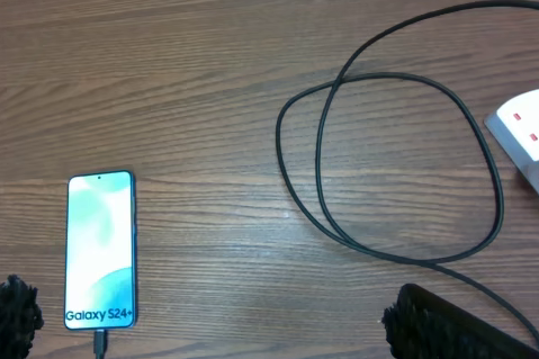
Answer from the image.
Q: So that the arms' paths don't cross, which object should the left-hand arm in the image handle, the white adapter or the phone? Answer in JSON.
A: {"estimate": "the phone"}
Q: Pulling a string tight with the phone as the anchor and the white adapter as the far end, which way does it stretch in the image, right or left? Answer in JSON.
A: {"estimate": "right"}
